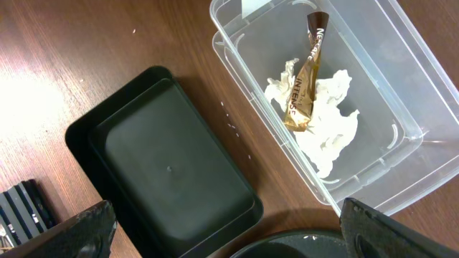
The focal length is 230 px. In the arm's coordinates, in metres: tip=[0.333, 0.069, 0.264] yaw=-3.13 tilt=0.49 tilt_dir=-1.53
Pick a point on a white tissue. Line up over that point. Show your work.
White tissue: pixel (328, 135)
Where the gripper would land: (232, 157)
Gap right in the image ≈ 0.140 m
Gap up in the image ≈ 0.035 m
Image right, in the arm's axes = (cos(yaw), sin(yaw)) = (cos(-3.13), sin(-3.13)) = (-1.000, -0.012)
Image up, in the arm's axes = (-sin(yaw), cos(yaw)) = (0.012, -1.000)
Move = gap right · image right + gap up · image up = 0.140 · (-1.000, -0.012) + 0.035 · (0.012, -1.000) = (-0.140, -0.037) m
New position = tip + move = (0.333, 0.069) + (-0.140, -0.037) = (0.193, 0.032) m
Length of the move = √((-0.140)² + (-0.037)²) = 0.145 m
Lined up before moving (within 0.02 m)? 0.145 ≥ 0.02, so no
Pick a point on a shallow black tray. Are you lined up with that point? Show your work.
Shallow black tray: pixel (156, 164)
Where the gripper would land: (232, 157)
Gap right in the image ≈ -0.120 m
Gap up in the image ≈ -0.013 m
Image right, in the arm's axes = (cos(yaw), sin(yaw)) = (cos(-3.13), sin(-3.13)) = (-1.000, -0.012)
Image up, in the arm's axes = (-sin(yaw), cos(yaw)) = (0.012, -1.000)
Move = gap right · image right + gap up · image up = -0.120 · (-1.000, -0.012) + (-0.013) · (0.012, -1.000) = (0.120, 0.014) m
New position = tip + move = (0.333, 0.069) + (0.120, 0.014) = (0.453, 0.083) m
Length of the move = √(0.120² + 0.014²) = 0.121 m
Lined up (within 0.02 m)? 0.121 ≥ 0.02, so no
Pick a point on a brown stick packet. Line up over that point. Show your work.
Brown stick packet: pixel (297, 118)
Where the gripper would land: (232, 157)
Gap right in the image ≈ 0.093 m
Gap up in the image ≈ 0.059 m
Image right, in the arm's axes = (cos(yaw), sin(yaw)) = (cos(-3.13), sin(-3.13)) = (-1.000, -0.012)
Image up, in the arm's axes = (-sin(yaw), cos(yaw)) = (0.012, -1.000)
Move = gap right · image right + gap up · image up = 0.093 · (-1.000, -0.012) + 0.059 · (0.012, -1.000) = (-0.092, -0.060) m
New position = tip + move = (0.333, 0.069) + (-0.092, -0.060) = (0.241, 0.009) m
Length of the move = √((-0.092)² + (-0.060)²) = 0.110 m
Lined up before moving (within 0.02 m)? 0.110 ≥ 0.02, so no
